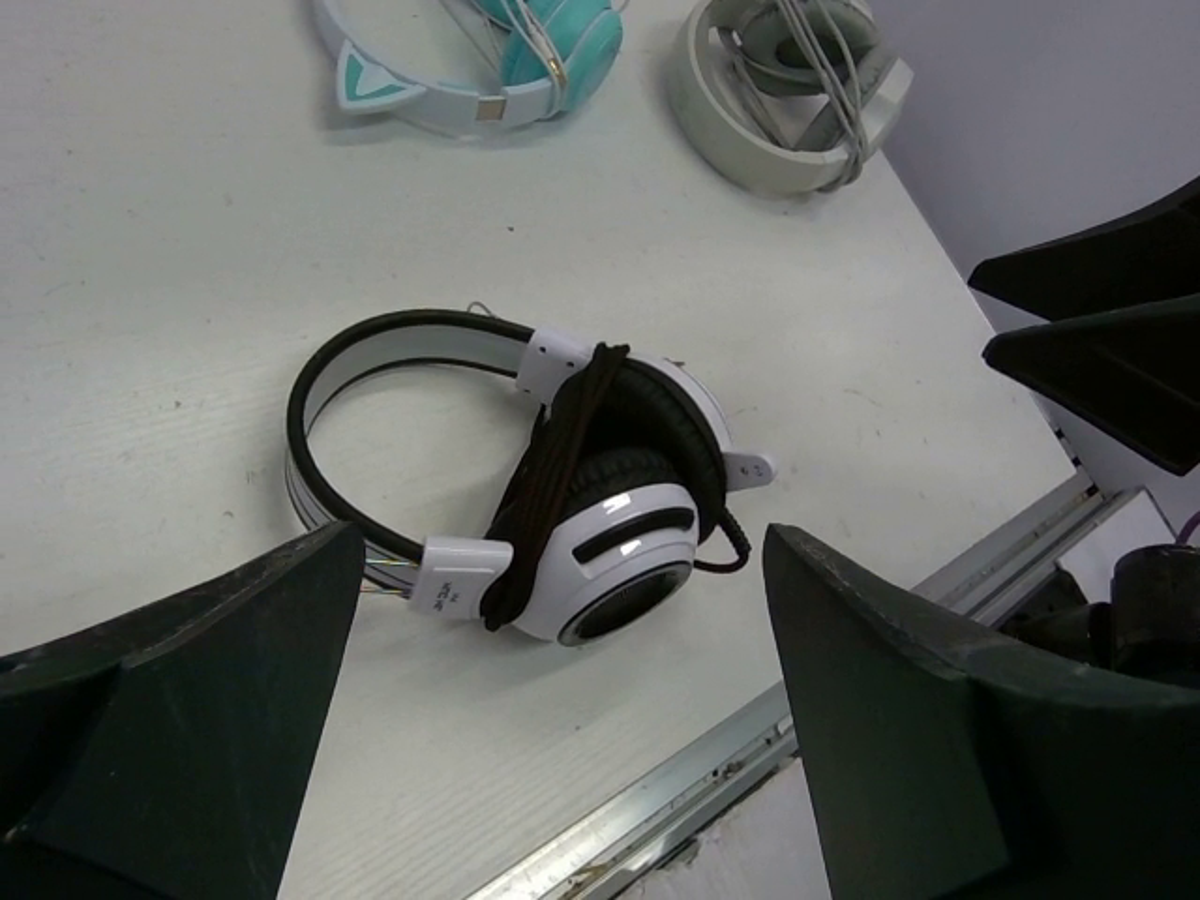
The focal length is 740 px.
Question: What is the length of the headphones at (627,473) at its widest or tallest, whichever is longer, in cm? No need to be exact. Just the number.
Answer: 21

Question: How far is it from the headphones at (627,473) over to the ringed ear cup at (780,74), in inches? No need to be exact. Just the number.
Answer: 19

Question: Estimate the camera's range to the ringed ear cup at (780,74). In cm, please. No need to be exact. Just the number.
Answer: 62

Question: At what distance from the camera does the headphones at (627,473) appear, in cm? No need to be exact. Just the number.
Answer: 30

